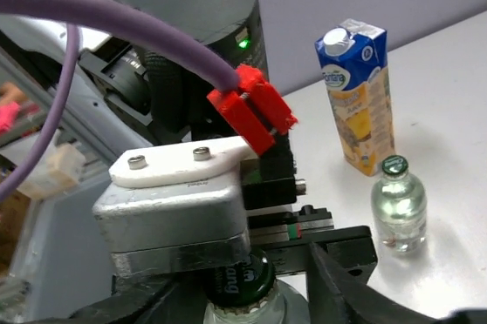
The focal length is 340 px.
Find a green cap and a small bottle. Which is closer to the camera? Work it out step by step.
Green cap: at (240, 285), depth ≈ 13.0 cm
Small bottle: at (399, 202), depth ≈ 38.5 cm
Depths: 13.0 < 38.5
Closer: green cap
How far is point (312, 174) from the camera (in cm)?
61.7
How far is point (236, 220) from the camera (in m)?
0.093
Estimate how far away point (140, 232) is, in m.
0.092
